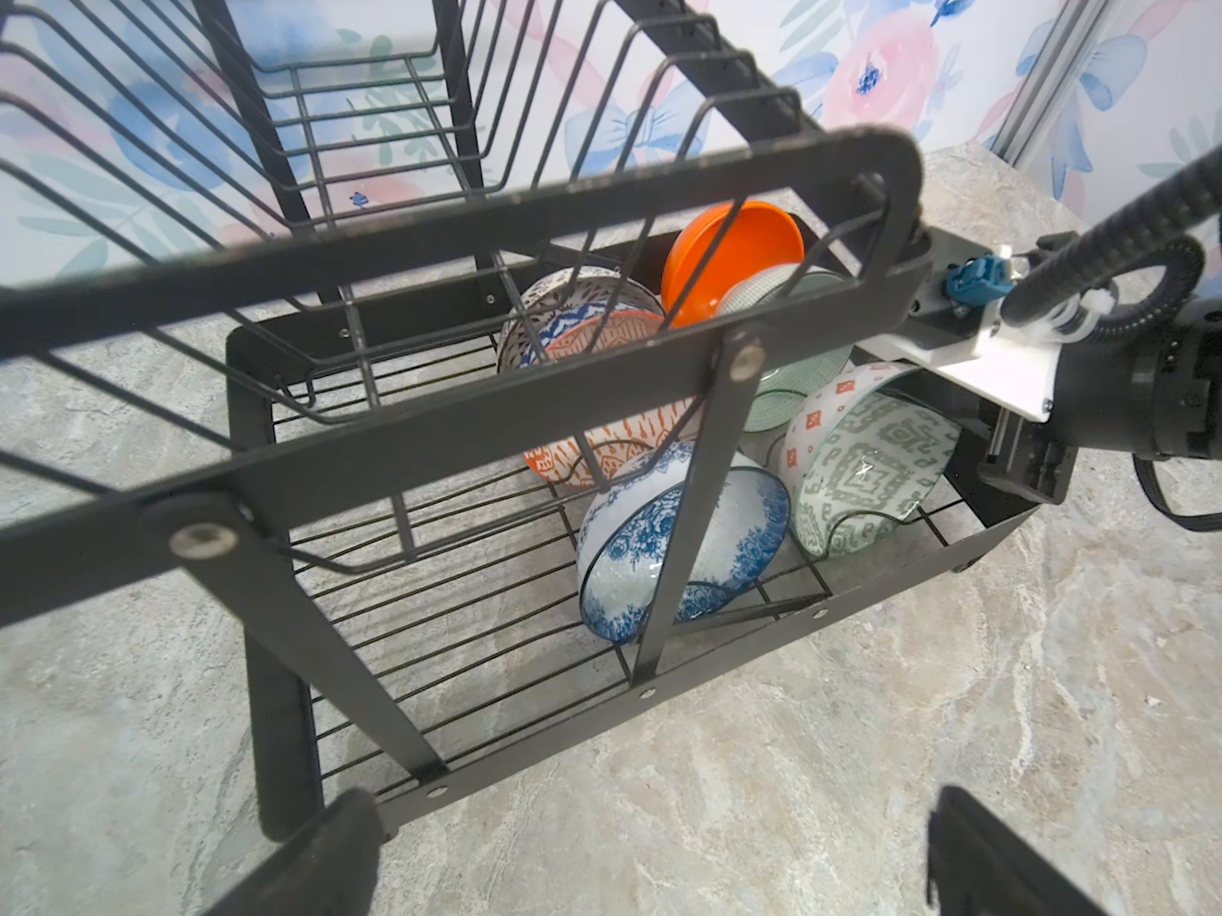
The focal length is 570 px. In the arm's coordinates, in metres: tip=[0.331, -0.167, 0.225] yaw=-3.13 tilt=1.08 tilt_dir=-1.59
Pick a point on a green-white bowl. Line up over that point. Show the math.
Green-white bowl: pixel (866, 464)
Where the gripper would land: (619, 886)
Error right in the image: about 0.149 m
Error up in the image: about 0.206 m
Image right, in the arm's axes = (cos(yaw), sin(yaw)) = (cos(-3.13), sin(-3.13)) = (-1.000, -0.012)
Image up, in the arm's axes = (-sin(yaw), cos(yaw)) = (0.012, -1.000)
Move = error right * image right + error up * image up = 0.149 * (-1.000, -0.012) + 0.206 * (0.012, -1.000) = (-0.147, -0.208) m
Goal = tip + move = (0.331, -0.167) + (-0.147, -0.208) = (0.184, -0.375) m
Distance to move = sqrt((-0.147)^2 + (-0.208)^2) = 0.255 m
Lined up to begin with (within 0.02 m)? 0.255 >= 0.02, so no
